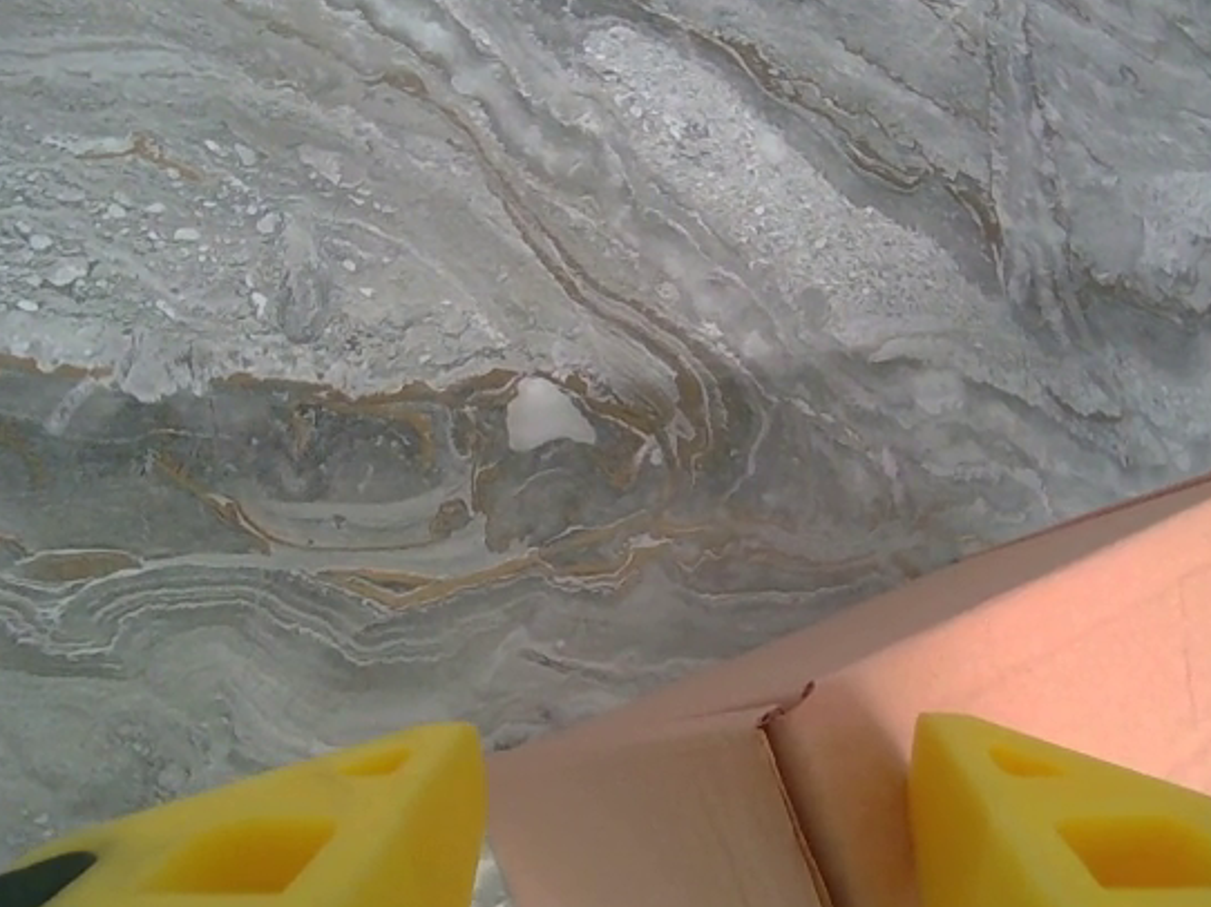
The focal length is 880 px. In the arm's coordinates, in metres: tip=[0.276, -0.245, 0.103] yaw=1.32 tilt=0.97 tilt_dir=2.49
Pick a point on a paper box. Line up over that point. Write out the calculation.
Paper box: pixel (1116, 619)
Spot straight below the gripper: (664, 774)
Error right in the image: about 0.061 m
Error up in the image: about 0.021 m
Image right, in the arm's axes = (cos(yaw), sin(yaw)) = (cos(1.32), sin(1.32)) = (0.248, 0.969)
Image up, in the arm's axes = (-sin(yaw), cos(yaw)) = (-0.969, 0.248)
Move = error right * image right + error up * image up = 0.061 * (0.248, 0.969) + 0.021 * (-0.969, 0.248) = (-0.005, 0.064) m
Target = tip + move = (0.276, -0.245) + (-0.005, 0.064) = (0.271, -0.181) m
Distance to move = sqrt((-0.005)^2 + 0.064^2) = 0.064 m
Lined up to begin with (within 0.02 m)? 0.064 >= 0.02, so no
